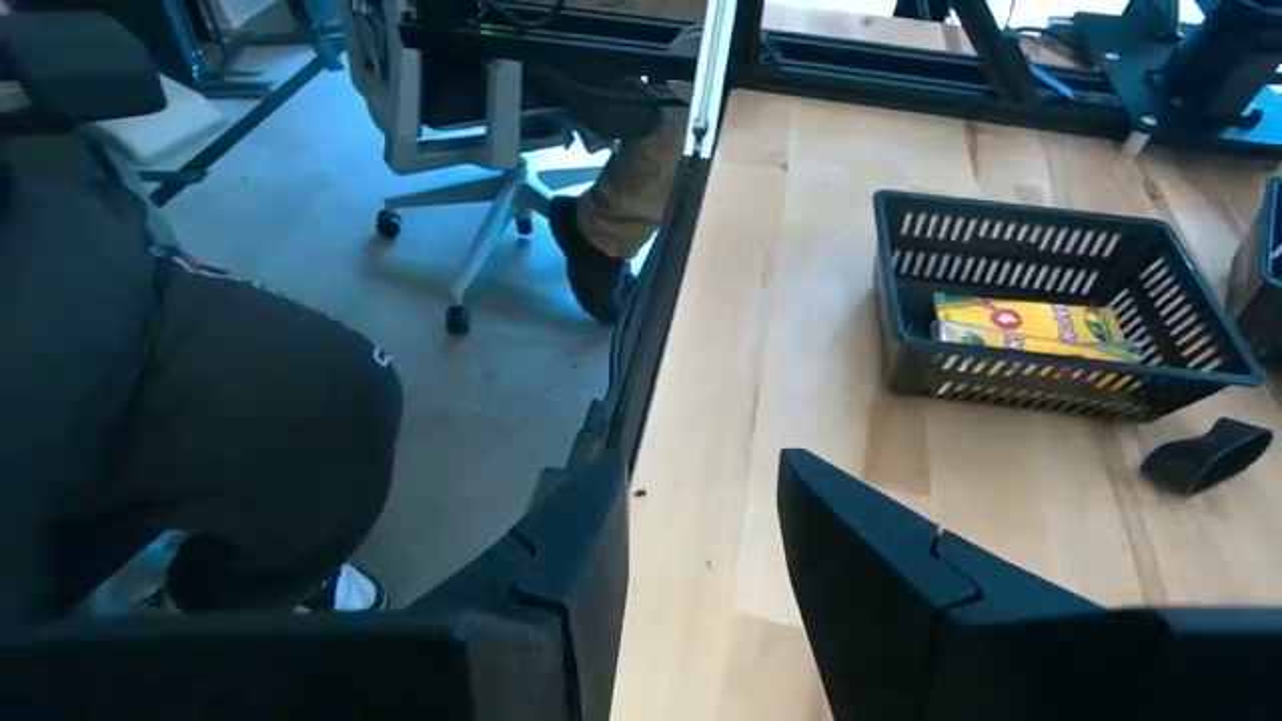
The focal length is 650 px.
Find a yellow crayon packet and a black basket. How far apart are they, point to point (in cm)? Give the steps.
Yellow crayon packet: at (1070, 323), depth ≈ 33.5 cm
Black basket: at (1008, 251), depth ≈ 35.8 cm
Difference in the image plane ≈ 4.6 cm
Depth difference = 35.8 − 33.5 = 2.3 cm
Total distance = √(difference in the image plane² + depth difference²) = √(4.6² + 2.3²) = 5.1 cm
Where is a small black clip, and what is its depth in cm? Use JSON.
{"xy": [1190, 463], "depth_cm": 28.5}
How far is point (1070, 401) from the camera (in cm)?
30.8
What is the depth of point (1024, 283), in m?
0.368
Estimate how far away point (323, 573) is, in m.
0.735
